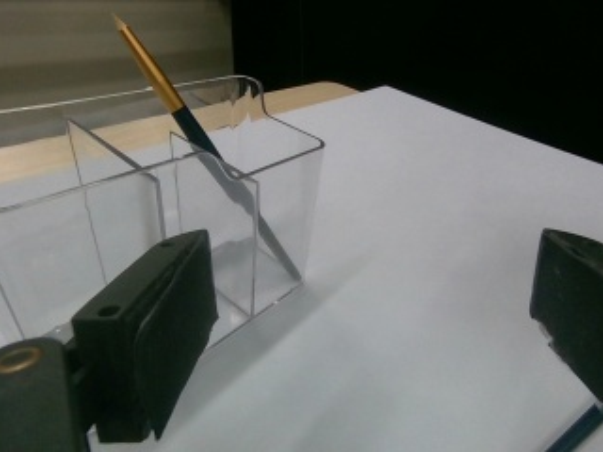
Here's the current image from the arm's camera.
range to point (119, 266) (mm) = 131
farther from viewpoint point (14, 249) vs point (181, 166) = point (181, 166)
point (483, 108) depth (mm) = 1117
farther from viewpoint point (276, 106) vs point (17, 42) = point (17, 42)
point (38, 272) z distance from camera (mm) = 113
